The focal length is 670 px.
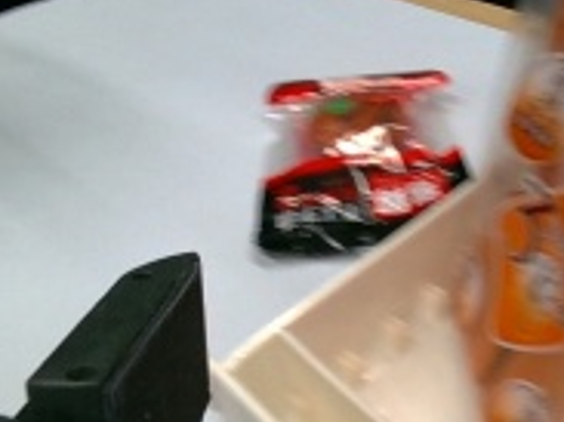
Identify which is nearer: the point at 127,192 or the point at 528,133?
the point at 528,133

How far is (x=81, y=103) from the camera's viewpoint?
0.505m

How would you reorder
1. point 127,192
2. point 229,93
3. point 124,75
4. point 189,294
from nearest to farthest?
1. point 189,294
2. point 127,192
3. point 229,93
4. point 124,75

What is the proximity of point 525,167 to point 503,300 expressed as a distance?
0.148ft

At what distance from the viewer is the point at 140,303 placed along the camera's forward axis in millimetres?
85

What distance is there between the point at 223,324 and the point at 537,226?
15.9 centimetres

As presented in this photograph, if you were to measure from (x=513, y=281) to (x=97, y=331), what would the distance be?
0.553 ft

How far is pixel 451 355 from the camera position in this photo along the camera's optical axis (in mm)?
271

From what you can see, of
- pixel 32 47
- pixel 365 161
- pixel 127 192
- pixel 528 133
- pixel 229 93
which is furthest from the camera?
pixel 32 47

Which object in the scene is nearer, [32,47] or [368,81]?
[368,81]

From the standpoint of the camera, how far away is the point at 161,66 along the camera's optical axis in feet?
1.760

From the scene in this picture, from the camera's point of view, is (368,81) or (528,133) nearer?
(528,133)

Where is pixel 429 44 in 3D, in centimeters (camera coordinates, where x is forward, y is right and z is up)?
(50.5, 11.3, 12.6)

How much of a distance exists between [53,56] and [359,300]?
41.6cm

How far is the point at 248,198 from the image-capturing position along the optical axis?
0.386 m

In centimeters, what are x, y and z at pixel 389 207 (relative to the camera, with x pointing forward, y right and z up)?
(34.6, 5.7, 0.1)

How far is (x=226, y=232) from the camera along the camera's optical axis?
365mm

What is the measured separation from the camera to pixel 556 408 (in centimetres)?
18.0

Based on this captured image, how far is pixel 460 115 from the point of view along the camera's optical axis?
1.390 ft

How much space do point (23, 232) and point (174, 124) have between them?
123mm

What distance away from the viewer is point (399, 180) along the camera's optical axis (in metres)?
0.358

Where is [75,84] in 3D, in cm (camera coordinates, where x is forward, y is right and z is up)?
(53.0, -15.3, 9.4)

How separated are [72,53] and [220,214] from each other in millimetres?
269
